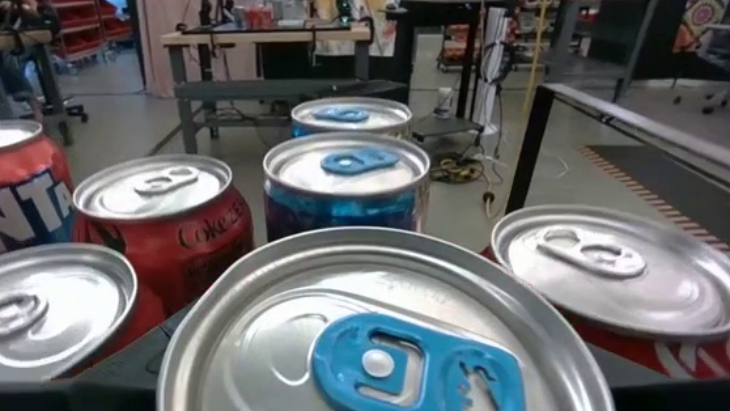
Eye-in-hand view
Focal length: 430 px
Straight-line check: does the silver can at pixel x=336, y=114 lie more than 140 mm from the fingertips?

No

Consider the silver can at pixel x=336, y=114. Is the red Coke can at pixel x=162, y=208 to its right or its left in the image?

Left

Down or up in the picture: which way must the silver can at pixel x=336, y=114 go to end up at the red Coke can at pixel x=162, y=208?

Down

